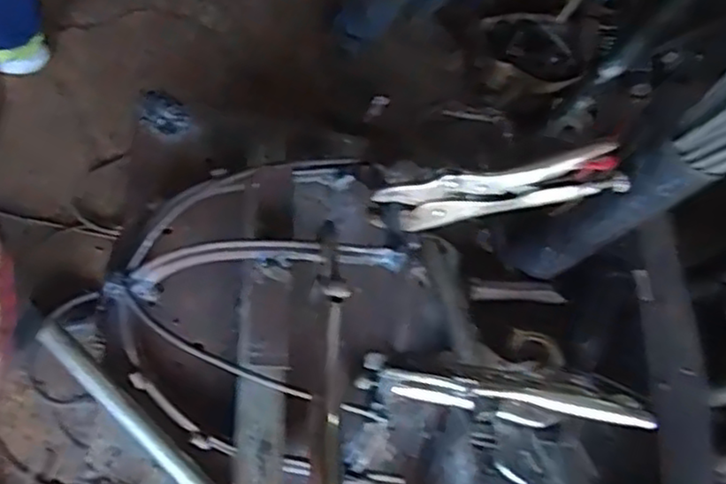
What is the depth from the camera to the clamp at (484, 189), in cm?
48.9
